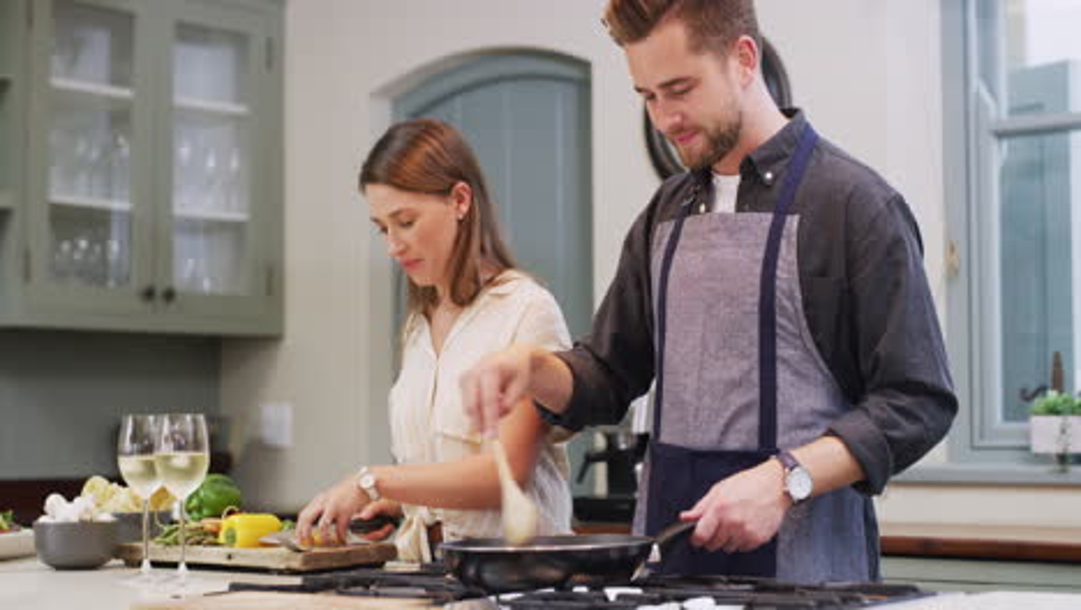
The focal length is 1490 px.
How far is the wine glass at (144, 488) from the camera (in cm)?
213.7
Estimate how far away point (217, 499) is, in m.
2.670
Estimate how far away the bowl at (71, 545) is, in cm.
231.4
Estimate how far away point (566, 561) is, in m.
1.551
